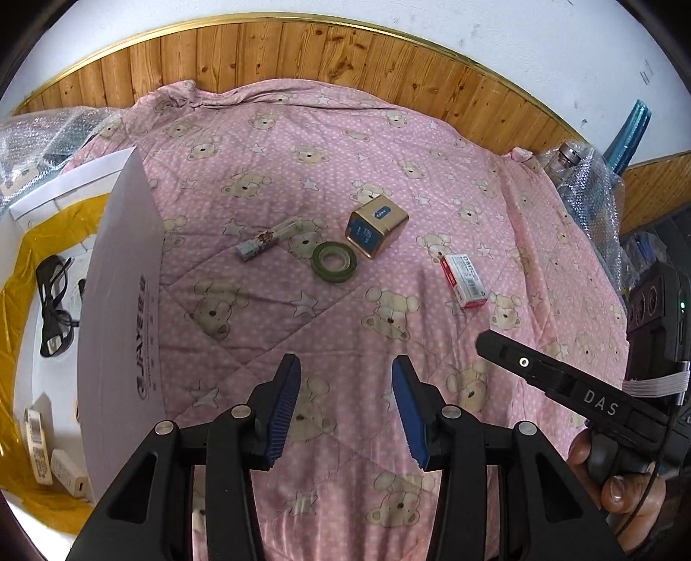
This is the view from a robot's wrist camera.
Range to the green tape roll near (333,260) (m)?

0.290

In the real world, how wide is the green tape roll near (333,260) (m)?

0.050

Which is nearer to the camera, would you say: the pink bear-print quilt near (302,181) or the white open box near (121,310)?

white open box

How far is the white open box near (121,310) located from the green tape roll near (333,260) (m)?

0.216

